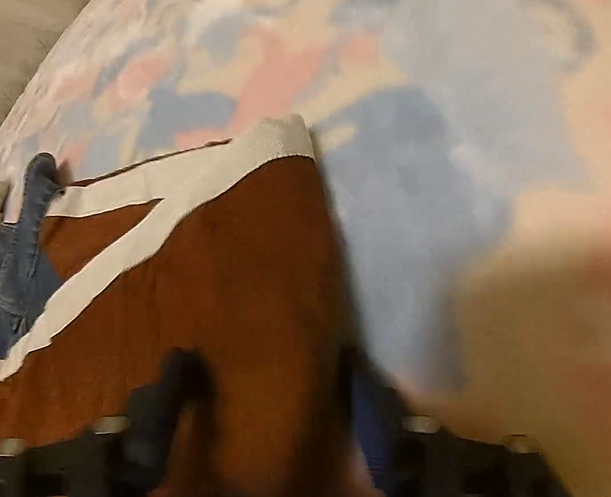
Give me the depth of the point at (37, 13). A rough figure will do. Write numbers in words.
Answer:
Seven hundred thirty-three millimetres
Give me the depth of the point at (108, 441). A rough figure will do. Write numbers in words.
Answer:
Fifty-nine millimetres
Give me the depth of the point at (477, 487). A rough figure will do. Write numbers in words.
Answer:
Fifty-seven millimetres
